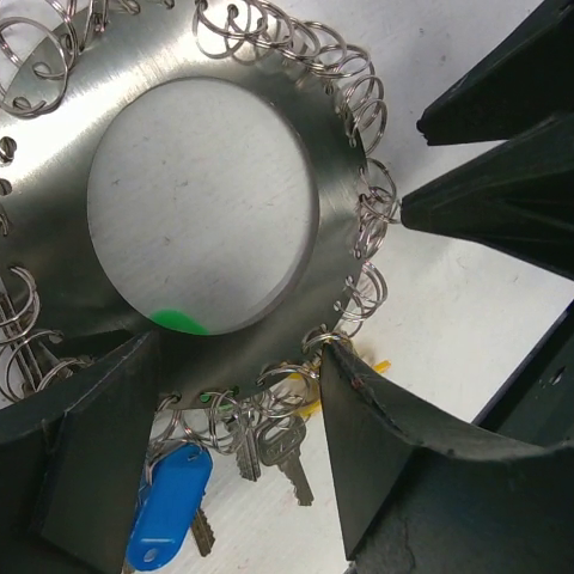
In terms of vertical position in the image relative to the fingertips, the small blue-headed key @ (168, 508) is further down.
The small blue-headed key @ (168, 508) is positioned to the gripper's left.
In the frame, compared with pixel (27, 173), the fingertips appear lower.
